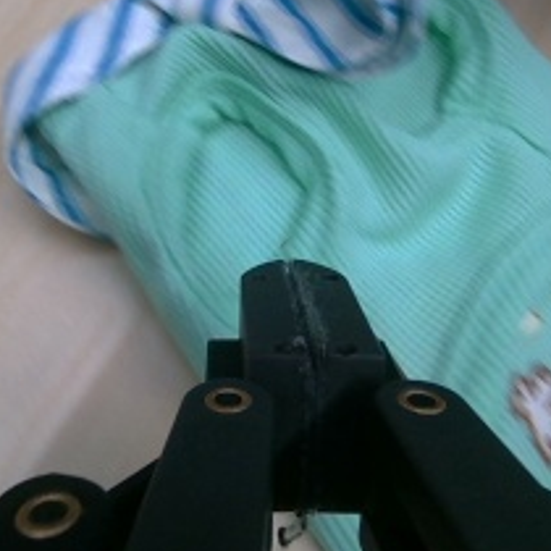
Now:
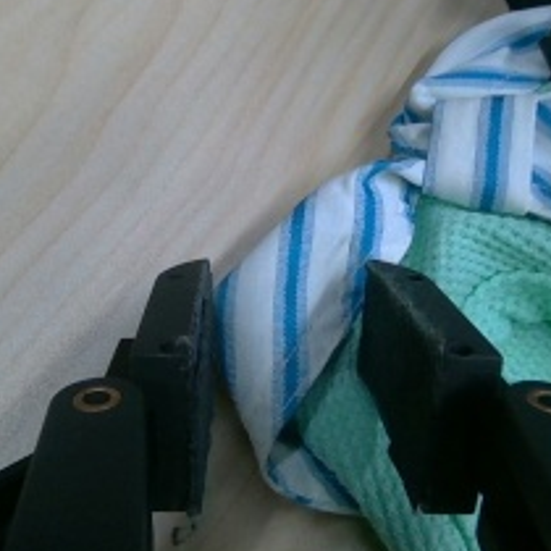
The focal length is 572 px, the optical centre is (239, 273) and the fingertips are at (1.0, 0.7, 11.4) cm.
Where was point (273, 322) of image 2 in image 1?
[39, 75]
